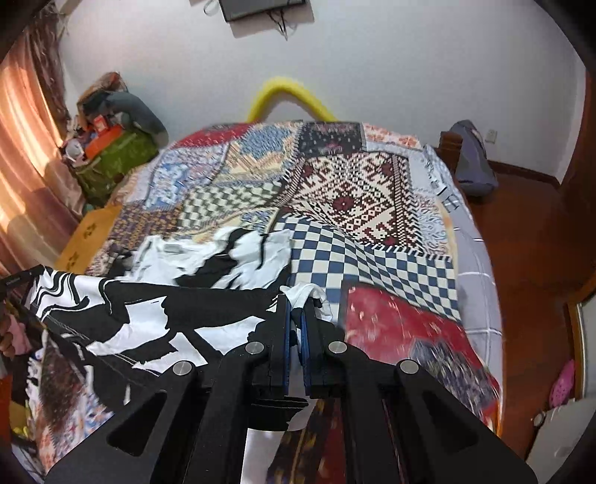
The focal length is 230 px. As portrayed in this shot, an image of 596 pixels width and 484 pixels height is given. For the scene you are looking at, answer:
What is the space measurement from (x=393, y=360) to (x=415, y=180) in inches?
13.15

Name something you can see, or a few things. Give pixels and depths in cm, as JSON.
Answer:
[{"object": "bed", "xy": [480, 268], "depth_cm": 25.2}]

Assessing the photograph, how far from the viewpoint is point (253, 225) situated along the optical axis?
29.8 cm

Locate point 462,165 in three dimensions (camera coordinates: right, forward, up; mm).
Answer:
(842, 841, 403)

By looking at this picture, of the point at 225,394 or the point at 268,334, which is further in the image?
the point at 268,334

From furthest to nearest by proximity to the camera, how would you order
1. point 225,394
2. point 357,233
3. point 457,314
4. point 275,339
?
point 357,233
point 457,314
point 275,339
point 225,394

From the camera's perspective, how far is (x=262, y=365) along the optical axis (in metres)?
0.073

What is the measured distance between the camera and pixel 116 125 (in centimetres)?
101.9

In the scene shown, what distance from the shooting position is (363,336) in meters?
0.174

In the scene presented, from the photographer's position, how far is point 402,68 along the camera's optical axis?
2.614 feet

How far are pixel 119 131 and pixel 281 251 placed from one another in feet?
5.171

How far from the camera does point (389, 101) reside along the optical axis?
970 mm

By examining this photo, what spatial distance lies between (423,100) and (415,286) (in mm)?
1211

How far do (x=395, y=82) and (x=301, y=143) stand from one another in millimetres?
908

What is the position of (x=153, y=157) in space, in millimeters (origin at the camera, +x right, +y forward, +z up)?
(-999, 1371, 654)

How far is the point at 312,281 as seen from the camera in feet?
0.708

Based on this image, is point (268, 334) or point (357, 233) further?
point (357, 233)

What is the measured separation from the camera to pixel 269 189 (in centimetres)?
40.3
